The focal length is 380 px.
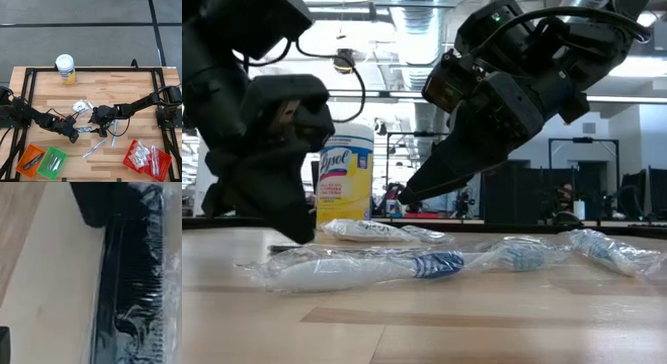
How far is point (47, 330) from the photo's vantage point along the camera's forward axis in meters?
0.169

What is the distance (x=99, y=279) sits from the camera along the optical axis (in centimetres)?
18.1

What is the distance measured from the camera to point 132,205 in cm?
20.4

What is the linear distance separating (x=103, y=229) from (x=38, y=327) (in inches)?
2.48

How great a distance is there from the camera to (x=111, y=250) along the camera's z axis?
18.9cm

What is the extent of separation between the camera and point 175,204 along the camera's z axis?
0.202 metres

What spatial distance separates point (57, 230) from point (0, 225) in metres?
0.032

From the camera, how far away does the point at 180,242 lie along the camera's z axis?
0.188 meters

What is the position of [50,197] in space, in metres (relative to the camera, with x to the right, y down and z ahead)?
(-0.023, -0.043, 0.213)

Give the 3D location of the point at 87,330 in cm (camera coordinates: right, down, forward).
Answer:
(-0.2, 2.6, 16.8)

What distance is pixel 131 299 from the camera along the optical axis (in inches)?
6.84

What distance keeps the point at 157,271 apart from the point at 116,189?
1.72 inches

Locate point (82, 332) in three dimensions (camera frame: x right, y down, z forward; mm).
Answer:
(-4, 26, 168)

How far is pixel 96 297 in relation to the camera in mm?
176

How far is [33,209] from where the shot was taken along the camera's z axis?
210mm
